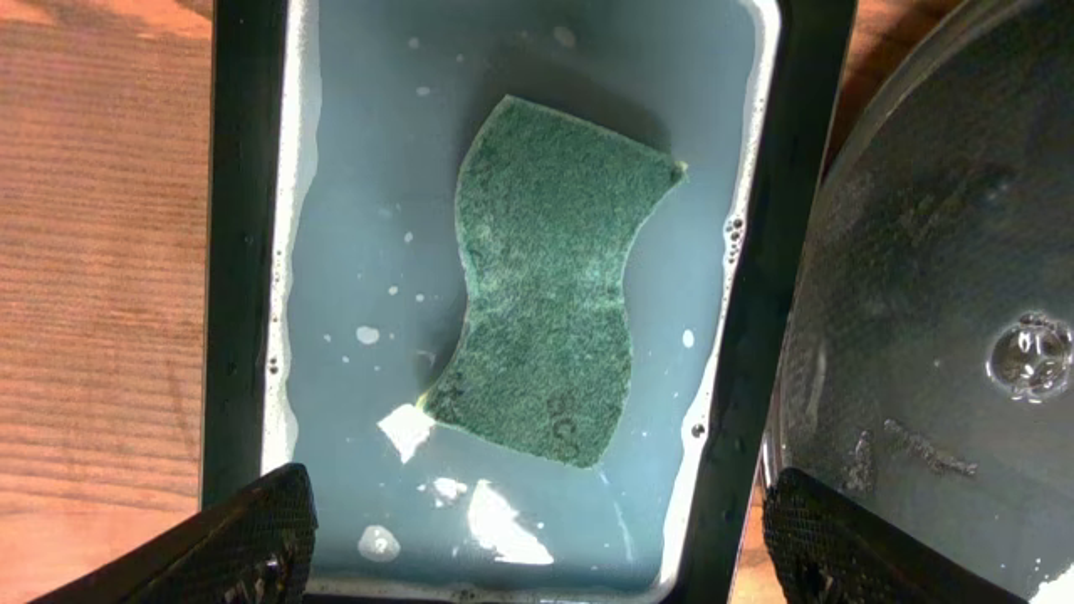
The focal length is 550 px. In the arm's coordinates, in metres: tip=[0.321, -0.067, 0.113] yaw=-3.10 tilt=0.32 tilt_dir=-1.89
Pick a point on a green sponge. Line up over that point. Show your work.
Green sponge: pixel (554, 302)
Where the gripper would land: (506, 356)
Offset right in the image ≈ 0.017 m
Offset up in the image ≈ 0.018 m
Image right, in the arm's axes = (cos(yaw), sin(yaw)) = (cos(-3.10), sin(-3.10)) = (-0.999, -0.042)
Image up, in the arm's axes = (-sin(yaw), cos(yaw)) = (0.042, -0.999)
Move = offset right × image right + offset up × image up = 0.017 × (-0.999, -0.042) + 0.018 × (0.042, -0.999) = (-0.016, -0.019) m
Goal = tip + move = (0.321, -0.067) + (-0.016, -0.019) = (0.305, -0.086) m
Length of the move = √((-0.016)² + (-0.019)²) = 0.025 m
Lined up before moving (within 0.02 m)? 0.025 ≥ 0.02, so no
